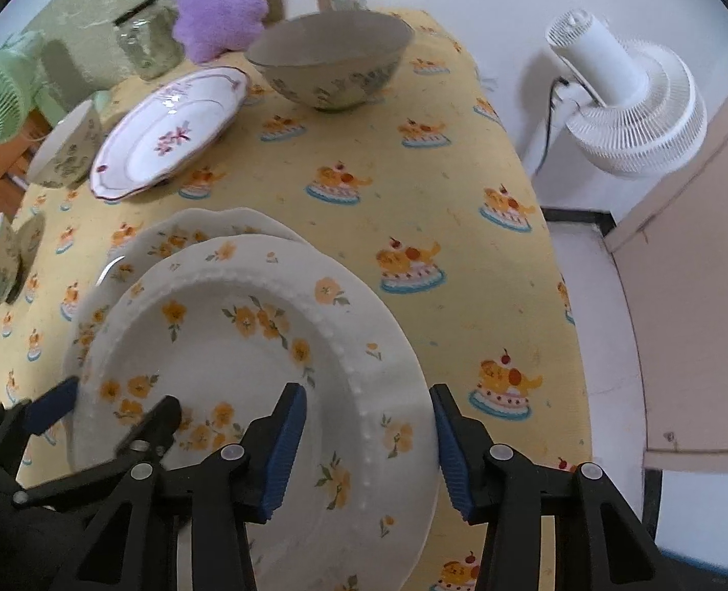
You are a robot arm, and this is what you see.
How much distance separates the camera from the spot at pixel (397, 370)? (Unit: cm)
10.5 cm
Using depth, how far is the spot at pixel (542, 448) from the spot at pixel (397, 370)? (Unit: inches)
4.4 in
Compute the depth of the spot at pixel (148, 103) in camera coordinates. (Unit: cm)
23.7 cm
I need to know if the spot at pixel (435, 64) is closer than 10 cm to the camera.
No
